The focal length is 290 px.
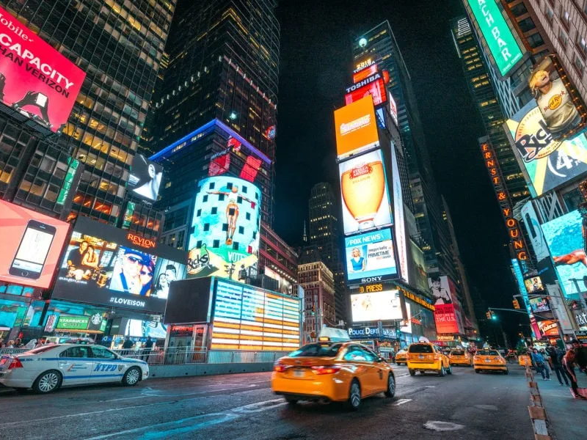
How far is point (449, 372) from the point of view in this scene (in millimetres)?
18990

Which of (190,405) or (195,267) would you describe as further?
(195,267)

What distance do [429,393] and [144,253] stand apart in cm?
3925

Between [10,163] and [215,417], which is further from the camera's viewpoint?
[10,163]

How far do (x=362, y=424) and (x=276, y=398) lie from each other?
141 inches

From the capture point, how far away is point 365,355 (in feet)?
28.6

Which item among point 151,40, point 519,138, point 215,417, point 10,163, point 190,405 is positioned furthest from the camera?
point 151,40

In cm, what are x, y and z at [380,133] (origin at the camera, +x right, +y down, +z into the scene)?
(1718, -1721, 5852)

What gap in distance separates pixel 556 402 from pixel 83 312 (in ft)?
139

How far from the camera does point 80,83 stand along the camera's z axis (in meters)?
34.1

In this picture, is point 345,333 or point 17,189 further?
point 345,333

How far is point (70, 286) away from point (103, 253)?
5.06 m

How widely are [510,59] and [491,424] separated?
173ft

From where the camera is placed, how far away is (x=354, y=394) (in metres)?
7.21

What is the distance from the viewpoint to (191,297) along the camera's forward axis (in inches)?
1051

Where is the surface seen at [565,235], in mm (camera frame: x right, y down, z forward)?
(38677, 2262, 42392)

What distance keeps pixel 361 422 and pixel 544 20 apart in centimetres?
5064

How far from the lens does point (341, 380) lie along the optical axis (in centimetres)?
682

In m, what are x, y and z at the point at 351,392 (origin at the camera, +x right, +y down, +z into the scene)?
(1.37, 4.13, 7.04)

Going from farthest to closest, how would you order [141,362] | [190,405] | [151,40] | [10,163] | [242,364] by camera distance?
[151,40] → [10,163] → [242,364] → [141,362] → [190,405]

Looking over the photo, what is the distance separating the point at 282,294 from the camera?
1324 inches

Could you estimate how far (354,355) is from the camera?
8.11 metres

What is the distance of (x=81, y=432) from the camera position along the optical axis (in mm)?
4866
